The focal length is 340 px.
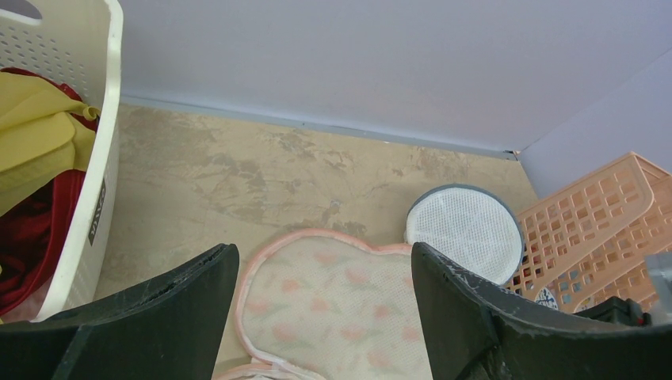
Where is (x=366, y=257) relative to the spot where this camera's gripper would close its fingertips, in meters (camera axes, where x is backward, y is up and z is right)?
(-0.363, -0.072, 0.046)

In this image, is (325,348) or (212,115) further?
(212,115)

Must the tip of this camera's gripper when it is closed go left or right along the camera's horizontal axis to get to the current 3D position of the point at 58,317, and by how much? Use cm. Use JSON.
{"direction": "left", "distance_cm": 5.3}

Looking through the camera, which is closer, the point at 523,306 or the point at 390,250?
the point at 523,306

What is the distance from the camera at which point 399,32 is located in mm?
479

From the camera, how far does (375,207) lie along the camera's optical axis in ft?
1.87

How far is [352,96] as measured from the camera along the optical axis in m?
0.58

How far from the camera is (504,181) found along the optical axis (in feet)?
2.54

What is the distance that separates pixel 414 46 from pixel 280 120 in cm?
24.1

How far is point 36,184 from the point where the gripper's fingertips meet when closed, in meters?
0.26

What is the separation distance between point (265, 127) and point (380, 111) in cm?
21.2

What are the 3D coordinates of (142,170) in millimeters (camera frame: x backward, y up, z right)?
(-428, 29, -251)

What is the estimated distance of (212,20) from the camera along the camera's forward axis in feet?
1.35

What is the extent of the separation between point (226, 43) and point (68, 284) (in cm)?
34.5

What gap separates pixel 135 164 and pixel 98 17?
0.18m

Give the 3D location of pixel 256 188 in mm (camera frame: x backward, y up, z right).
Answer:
(-487, 7, -120)

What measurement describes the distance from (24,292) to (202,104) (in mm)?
352

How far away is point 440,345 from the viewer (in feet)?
0.35

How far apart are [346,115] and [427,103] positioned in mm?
154

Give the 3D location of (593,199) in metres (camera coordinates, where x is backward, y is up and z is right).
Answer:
(-0.467, -0.007, 0.349)

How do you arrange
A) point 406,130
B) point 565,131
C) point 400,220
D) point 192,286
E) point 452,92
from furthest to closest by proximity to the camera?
point 565,131 → point 406,130 → point 452,92 → point 400,220 → point 192,286

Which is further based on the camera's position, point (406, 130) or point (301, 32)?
point (406, 130)

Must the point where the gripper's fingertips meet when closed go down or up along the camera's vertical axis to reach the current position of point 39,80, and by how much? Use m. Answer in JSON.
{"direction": "up", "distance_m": 0.124}

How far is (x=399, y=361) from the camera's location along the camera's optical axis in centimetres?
45.2

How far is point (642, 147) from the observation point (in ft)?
2.20

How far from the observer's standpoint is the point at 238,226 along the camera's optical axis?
17.65 inches

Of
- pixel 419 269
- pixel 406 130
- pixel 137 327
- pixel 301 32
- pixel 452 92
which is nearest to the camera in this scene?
pixel 137 327
